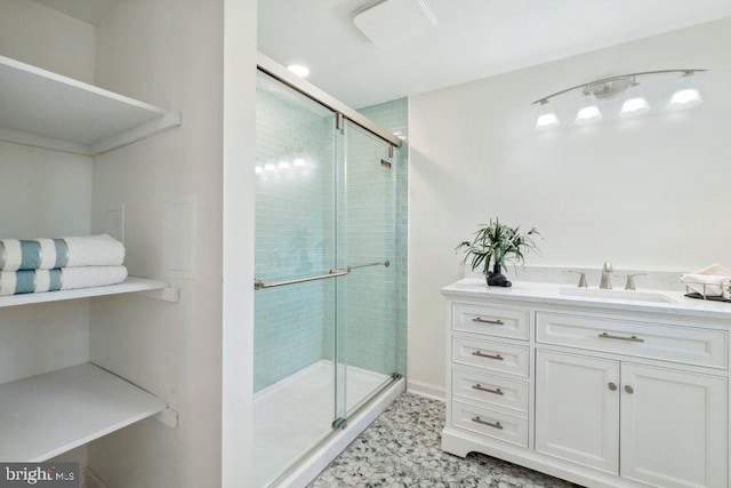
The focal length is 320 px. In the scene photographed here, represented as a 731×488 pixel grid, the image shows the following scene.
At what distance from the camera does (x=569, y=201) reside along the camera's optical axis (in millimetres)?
2000

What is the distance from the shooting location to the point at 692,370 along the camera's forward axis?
1.31 metres

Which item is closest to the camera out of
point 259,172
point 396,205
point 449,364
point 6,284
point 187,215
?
point 6,284

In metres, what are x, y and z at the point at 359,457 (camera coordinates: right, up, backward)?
(-0.03, -1.18, -1.77)

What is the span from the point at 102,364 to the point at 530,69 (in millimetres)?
2885

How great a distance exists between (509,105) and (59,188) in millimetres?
2519

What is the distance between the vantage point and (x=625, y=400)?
1.42m

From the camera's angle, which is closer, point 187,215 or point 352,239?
point 187,215

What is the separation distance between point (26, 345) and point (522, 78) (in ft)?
9.71

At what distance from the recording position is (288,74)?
148 cm

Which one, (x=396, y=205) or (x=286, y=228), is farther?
(x=396, y=205)

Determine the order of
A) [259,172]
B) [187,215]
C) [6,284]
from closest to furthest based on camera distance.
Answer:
[6,284]
[187,215]
[259,172]

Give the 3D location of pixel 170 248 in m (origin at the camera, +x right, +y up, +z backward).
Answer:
(-0.70, -0.02, -1.15)

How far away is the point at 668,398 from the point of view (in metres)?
1.35

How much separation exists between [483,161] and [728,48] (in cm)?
127

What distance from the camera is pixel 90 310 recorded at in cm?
148

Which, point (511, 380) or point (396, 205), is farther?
point (396, 205)

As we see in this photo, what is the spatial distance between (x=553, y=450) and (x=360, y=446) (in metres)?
1.01

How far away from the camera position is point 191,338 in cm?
108

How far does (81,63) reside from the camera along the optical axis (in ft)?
4.70

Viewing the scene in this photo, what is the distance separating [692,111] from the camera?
1.70 metres

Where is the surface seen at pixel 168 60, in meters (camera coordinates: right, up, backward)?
(-0.72, 0.67, -1.16)

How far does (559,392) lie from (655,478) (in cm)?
45
